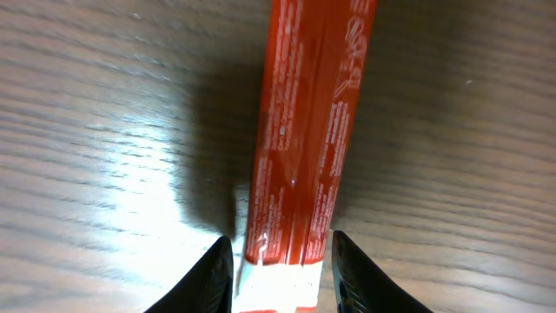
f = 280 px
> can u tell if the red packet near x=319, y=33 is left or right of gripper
right
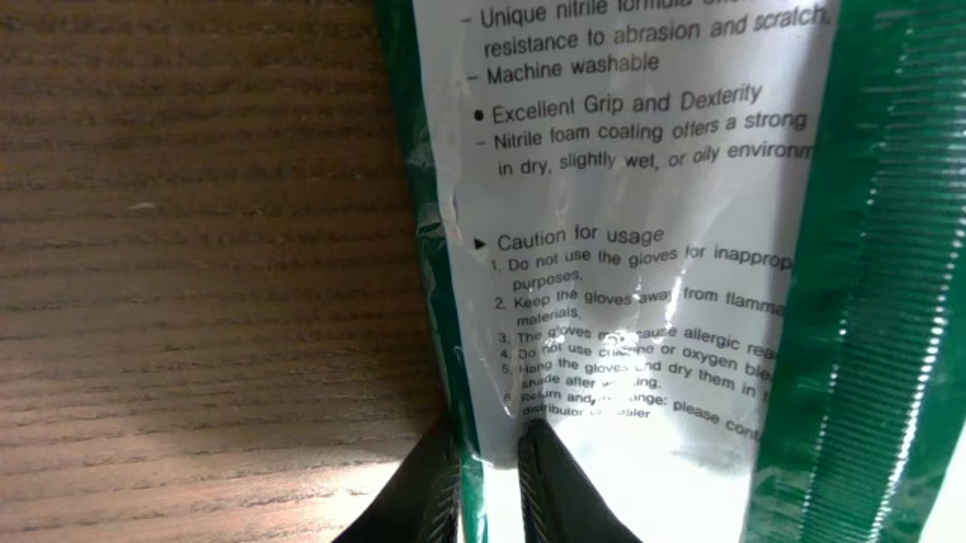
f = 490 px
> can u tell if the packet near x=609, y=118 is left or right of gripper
right
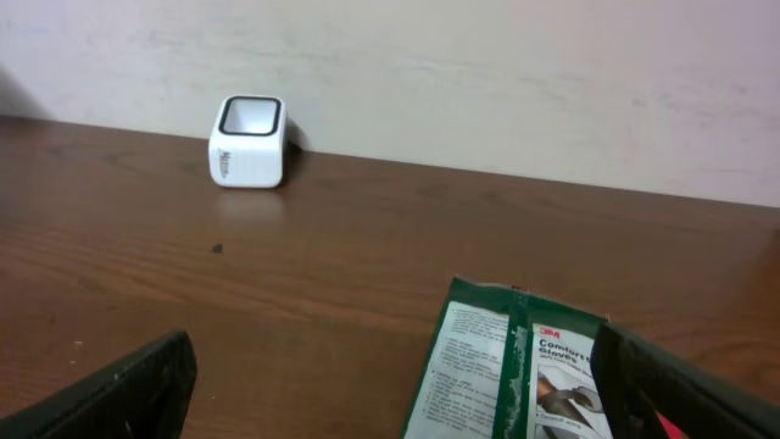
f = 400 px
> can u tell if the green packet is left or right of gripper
right
